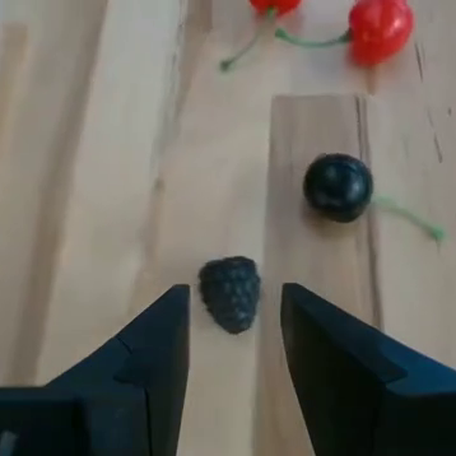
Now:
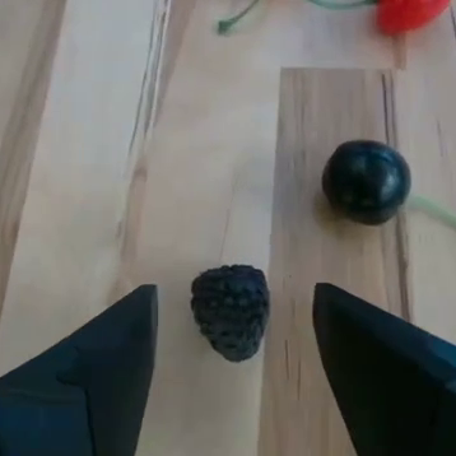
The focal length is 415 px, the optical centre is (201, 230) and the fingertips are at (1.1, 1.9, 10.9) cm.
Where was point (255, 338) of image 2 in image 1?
[249, 315]
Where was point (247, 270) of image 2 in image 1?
[241, 260]
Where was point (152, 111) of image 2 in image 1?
[167, 134]
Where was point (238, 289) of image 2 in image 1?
[234, 274]
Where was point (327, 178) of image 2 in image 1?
[306, 186]
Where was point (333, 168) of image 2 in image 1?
[309, 177]
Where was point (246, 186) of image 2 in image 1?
[243, 193]
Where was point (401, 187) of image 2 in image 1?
[366, 192]
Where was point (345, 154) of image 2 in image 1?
[320, 166]
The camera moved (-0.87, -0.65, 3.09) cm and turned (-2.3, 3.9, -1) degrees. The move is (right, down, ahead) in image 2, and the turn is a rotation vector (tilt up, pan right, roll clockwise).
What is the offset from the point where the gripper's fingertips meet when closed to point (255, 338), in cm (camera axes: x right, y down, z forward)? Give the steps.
Match in image 1: (249, 315)
Lens distortion: small
Corrected for the turn = (249, 315) rotated by (2.3, -3.9, 1) degrees = (219, 298)
Shift in y = 298 - 338 = -40 px
Pixels from centre = 298 - 230 = 68 px
Depth = (focal length · move down - pixels from centre · move ahead) / shift = (415 · (-0.65) - 68 · 3.09) / (-40) = (-269.75 - 210.12) / (-40) = -479.87 / (-40) = 12.0 cm
Right of the camera = (x - centre x) · depth / focal length = (255 - 201) · 12.0 / 415 = 1.6 cm
Down from the camera = (y - centre y) · depth / focal length = (338 - 230) · 12.0 / 415 = 3.1 cm
Offset = (right, down, depth) - fingertips = (1.6, 3.1, 12.0) - (1.1, 1.9, 10.9) = (0.5, 1.2, 1.1) cm
If I closed now, would that point be between the fingertips? maybe
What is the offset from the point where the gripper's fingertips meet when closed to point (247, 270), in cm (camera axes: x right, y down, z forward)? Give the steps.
Match in image 1: (241, 260)
Lens distortion: small
Corrected for the turn = (241, 260) rotated by (2.3, -3.9, 1) degrees = (212, 244)
Shift in x = 212 - 247 = -35 px
Pixels from centre = 212 - 201 = 11 px
Depth = (focal length · move right - pixels from centre · move ahead) / shift = (415 · (-0.87) - 11 · 3.09) / (-35) = (-361.05 - 33.99) / (-35) = -395.04 / (-35) = 11.3 cm
Right of the camera = (x - centre x) · depth / focal length = (247 - 201) · 11.3 / 415 = 1.3 cm
Down from the camera = (y - centre y) · depth / focal length = (270 - 230) · 11.3 / 415 = 1.1 cm
Offset = (right, down, depth) - fingertips = (1.3, 1.1, 11.3) - (1.1, 1.9, 10.9) = (0.2, -0.8, 0.4) cm
If I closed now, would that point be between the fingertips? maybe
